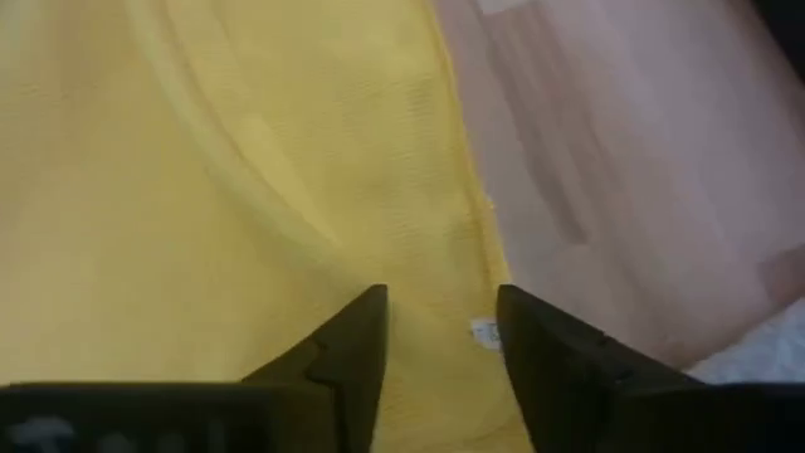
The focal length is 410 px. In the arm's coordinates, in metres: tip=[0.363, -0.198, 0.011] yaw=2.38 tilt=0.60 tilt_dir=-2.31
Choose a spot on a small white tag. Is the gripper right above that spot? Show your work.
Small white tag: at (484, 326)
Spot straight below the gripper: (437, 302)
Gap right in the picture: about 0.014 m
Gap up in the picture: about -0.007 m
Picture right, in the arm's axes = (cos(yaw), sin(yaw)) = (cos(2.38), sin(2.38)) = (-0.724, 0.690)
Picture up, in the arm's axes = (-sin(yaw), cos(yaw)) = (-0.690, -0.724)
Move = gap right * picture right + gap up * picture up = 0.014 * (-0.724, 0.690) + (-0.007) * (-0.690, -0.724) = (-0.005, 0.015) m
Goal = tip + move = (0.363, -0.198) + (-0.005, 0.015) = (0.358, -0.183) m
Length of the move = sqrt((-0.005)^2 + 0.015^2) = 0.016 m
Lined up (within 0.02 m)? 0.016 < 0.02, so yes
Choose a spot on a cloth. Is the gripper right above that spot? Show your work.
Cloth: at (239, 181)
Spot straight below the gripper: (437, 302)
Gap right in the picture: about -0.066 m
Gap up in the picture: about 0.040 m
Picture right, in the arm's axes = (cos(yaw), sin(yaw)) = (cos(2.38), sin(2.38)) = (-0.724, 0.690)
Picture up, in the arm's axes = (-sin(yaw), cos(yaw)) = (-0.690, -0.724)
Move = gap right * picture right + gap up * picture up = -0.066 * (-0.724, 0.690) + 0.040 * (-0.690, -0.724) = (0.020, -0.074) m
Goal = tip + move = (0.363, -0.198) + (0.020, -0.074) = (0.383, -0.272) m
Length of the move = sqrt(0.020^2 + (-0.074)^2) = 0.077 m
Lined up (within 0.02 m)? 0.077 >= 0.02, so no
